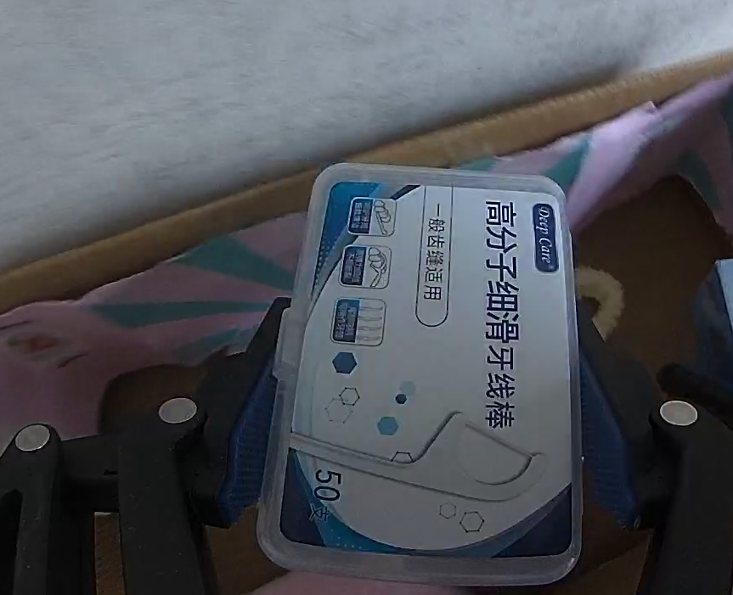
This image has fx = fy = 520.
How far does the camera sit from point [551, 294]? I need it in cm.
10.0 centimetres

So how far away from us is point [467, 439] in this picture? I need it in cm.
9.1 centimetres

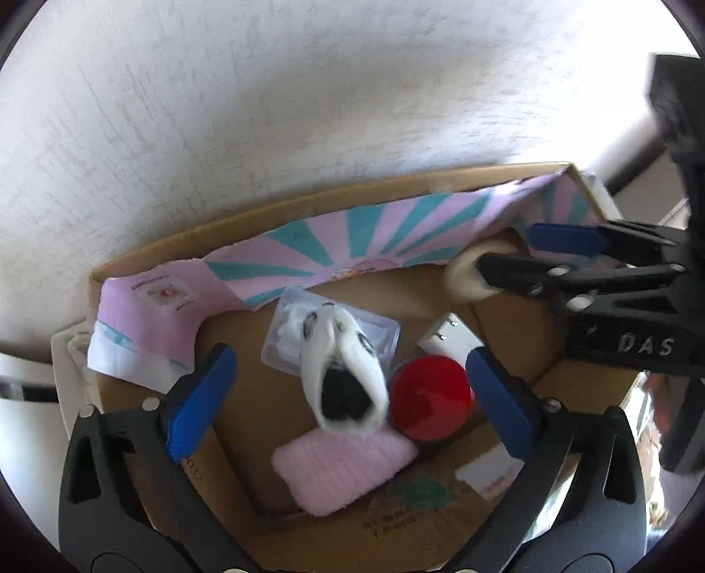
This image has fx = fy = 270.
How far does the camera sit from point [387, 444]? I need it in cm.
12.0 centimetres

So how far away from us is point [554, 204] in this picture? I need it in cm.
16.7 centimetres

